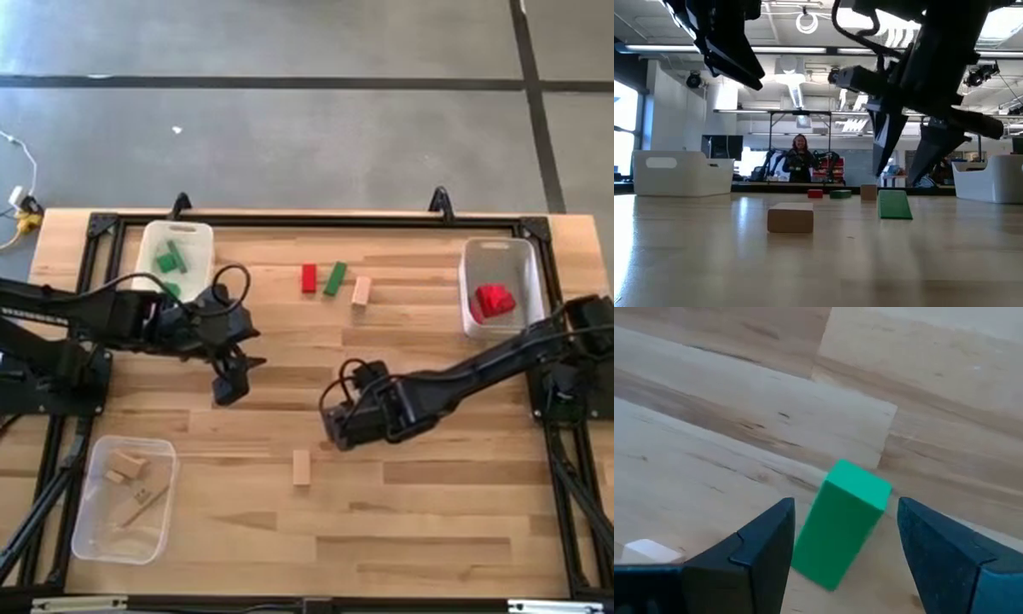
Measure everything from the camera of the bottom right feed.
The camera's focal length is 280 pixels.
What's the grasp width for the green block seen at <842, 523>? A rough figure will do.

0.03 metres.

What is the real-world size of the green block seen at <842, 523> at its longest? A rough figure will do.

0.07 metres.

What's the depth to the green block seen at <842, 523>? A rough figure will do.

0.13 metres.

